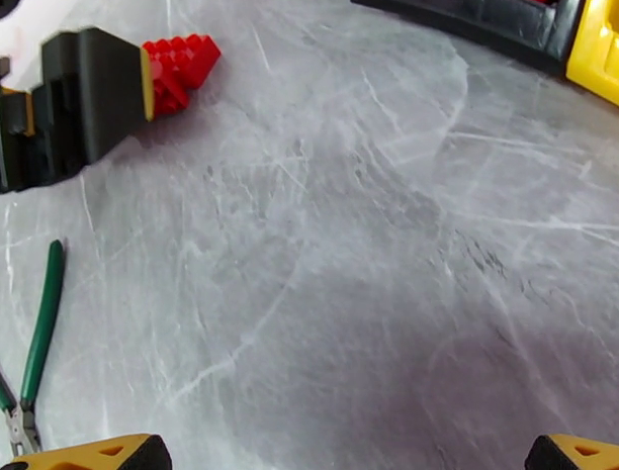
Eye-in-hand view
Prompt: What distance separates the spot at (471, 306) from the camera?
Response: ~14.9 centimetres

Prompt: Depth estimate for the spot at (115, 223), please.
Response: ~23.5 centimetres

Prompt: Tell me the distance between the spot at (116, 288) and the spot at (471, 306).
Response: ~17.9 centimetres

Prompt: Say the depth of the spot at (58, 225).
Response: ~26.1 centimetres

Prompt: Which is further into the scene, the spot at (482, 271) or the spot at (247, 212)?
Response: the spot at (247, 212)

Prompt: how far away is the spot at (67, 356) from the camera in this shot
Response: ~21.2 centimetres

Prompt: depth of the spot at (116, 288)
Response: ~21.5 centimetres

